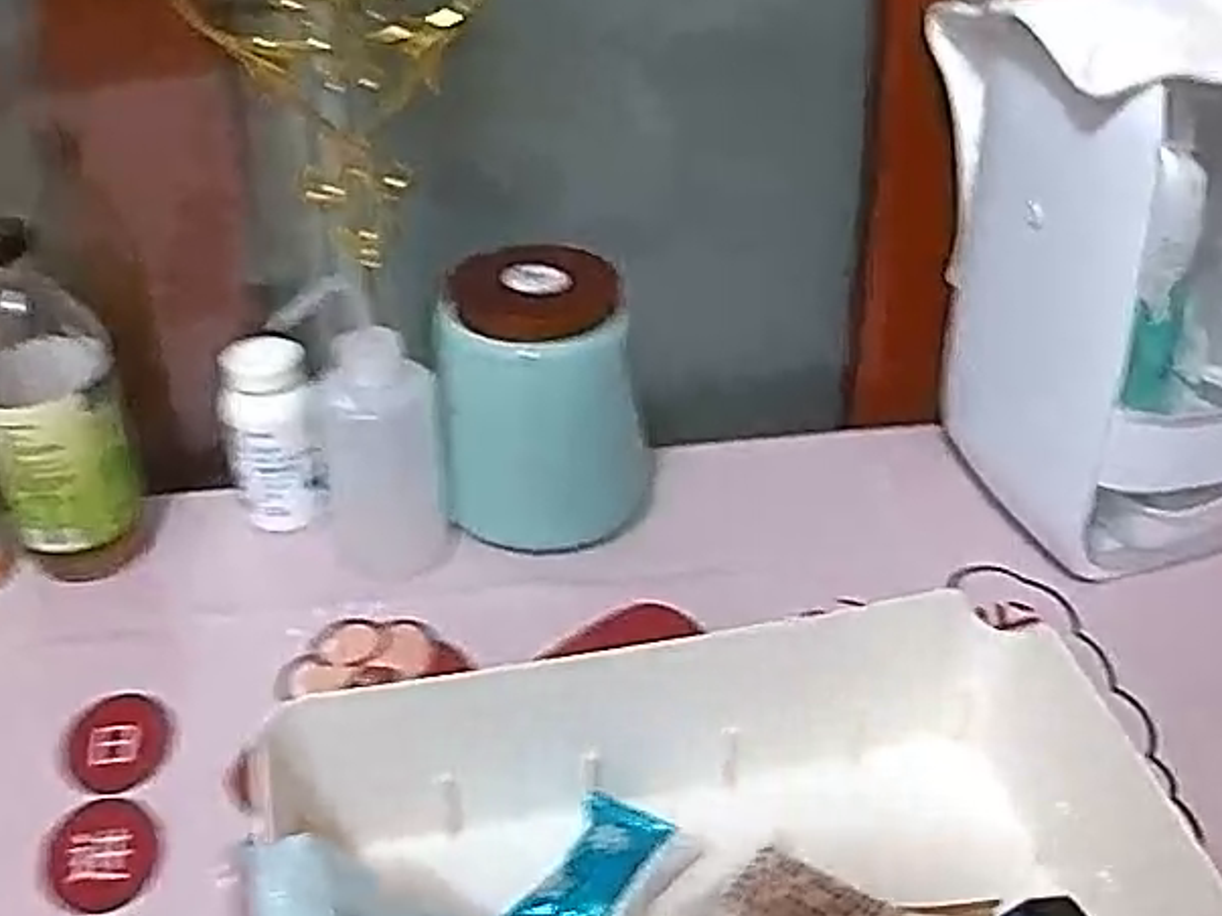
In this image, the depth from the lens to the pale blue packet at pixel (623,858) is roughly 471 millimetres.
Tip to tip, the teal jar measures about 158 millimetres.
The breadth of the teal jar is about 94 millimetres.
